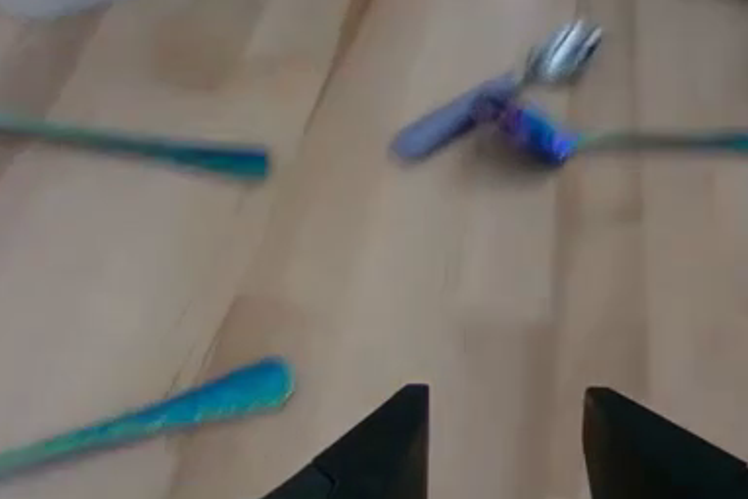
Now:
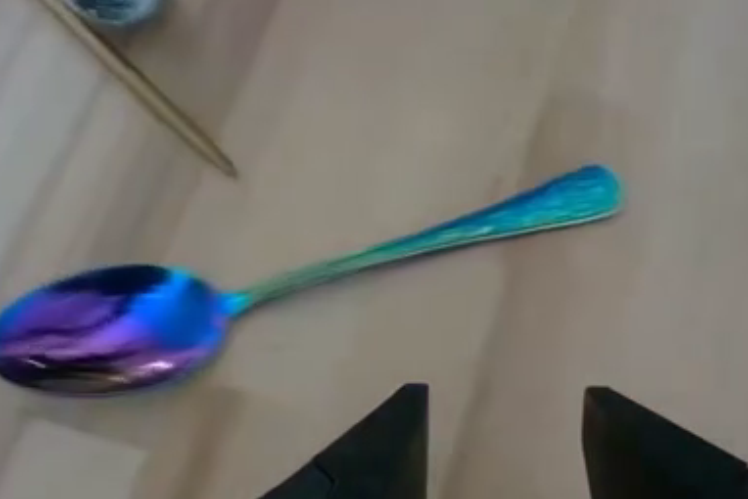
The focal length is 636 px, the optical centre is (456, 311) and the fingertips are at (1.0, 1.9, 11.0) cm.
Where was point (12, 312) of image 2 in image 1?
out of view
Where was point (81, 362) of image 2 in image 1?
out of view
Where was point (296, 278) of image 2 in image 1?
out of view
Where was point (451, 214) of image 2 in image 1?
[125, 407]
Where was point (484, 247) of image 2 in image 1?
[155, 439]
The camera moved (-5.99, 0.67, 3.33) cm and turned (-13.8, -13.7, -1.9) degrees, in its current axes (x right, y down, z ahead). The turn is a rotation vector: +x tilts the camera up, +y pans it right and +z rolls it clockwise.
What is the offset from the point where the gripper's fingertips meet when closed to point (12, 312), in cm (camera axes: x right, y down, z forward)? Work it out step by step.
Match in image 1: out of view, so can't triangulate
Depth by eye ≈ 17.8 cm
Right of the camera ≈ -12.6 cm
Down from the camera ≈ 0.0 cm
From the fingertips = (right, down, depth) - fingertips = (-12.6, 0.0, 17.8) - (1.0, 1.9, 11.0) = (-13.6, -1.9, 6.8) cm
Would closing now pinch that exact spot? no
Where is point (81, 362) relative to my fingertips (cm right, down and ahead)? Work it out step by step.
Match in image 1: out of view, so can't triangulate
Depth by eye ≈ 17.9 cm
Right of the camera ≈ -10.7 cm
Down from the camera ≈ 1.5 cm
From the fingertips = (right, down, depth) - fingertips = (-10.7, 1.5, 17.9) - (1.0, 1.9, 11.0) = (-11.7, -0.4, 6.9) cm
Would closing now pinch that exact spot? no
